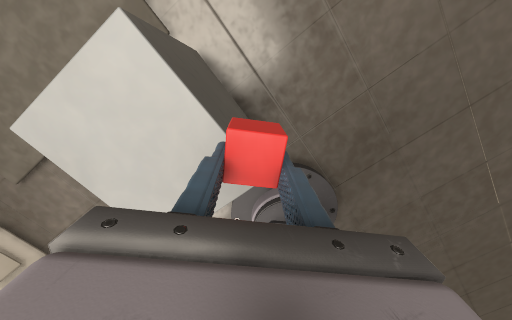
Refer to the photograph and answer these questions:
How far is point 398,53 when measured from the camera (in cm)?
67.5

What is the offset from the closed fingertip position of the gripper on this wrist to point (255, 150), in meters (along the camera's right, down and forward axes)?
(0.004, -0.003, -0.050)

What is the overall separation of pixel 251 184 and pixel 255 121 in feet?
0.207

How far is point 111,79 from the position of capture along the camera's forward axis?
0.974 ft

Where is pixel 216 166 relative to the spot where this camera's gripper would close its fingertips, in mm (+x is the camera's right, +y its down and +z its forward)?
(-25, 9, -63)

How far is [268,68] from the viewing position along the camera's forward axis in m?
0.679

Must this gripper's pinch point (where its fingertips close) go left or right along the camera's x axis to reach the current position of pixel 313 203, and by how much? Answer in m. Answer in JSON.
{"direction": "right", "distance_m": 0.039}

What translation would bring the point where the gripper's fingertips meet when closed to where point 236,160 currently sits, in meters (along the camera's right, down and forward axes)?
(-0.012, 0.005, -0.047)

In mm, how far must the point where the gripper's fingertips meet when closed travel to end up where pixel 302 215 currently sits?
113

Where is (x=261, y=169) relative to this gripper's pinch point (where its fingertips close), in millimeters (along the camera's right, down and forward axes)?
(9, 13, -43)

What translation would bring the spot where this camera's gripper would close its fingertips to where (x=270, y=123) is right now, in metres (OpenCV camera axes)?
(0.019, -0.032, -0.017)

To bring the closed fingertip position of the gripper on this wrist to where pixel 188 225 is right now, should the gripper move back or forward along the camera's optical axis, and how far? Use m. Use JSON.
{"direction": "back", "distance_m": 0.137}

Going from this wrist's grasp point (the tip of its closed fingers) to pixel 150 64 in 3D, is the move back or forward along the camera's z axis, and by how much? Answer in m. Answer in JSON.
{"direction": "forward", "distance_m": 0.083}

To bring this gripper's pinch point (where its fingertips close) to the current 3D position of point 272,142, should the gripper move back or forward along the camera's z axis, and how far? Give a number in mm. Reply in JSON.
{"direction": "back", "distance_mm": 52}

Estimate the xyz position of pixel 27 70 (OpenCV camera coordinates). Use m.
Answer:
(-0.754, -0.296, 0.637)

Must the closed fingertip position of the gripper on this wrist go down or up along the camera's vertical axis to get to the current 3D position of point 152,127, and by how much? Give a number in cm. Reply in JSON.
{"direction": "up", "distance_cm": 5.1}

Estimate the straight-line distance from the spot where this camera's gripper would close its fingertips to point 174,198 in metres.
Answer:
0.246

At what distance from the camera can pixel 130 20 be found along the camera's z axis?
10.63 inches

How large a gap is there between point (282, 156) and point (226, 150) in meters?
0.047

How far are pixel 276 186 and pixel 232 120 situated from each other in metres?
0.073
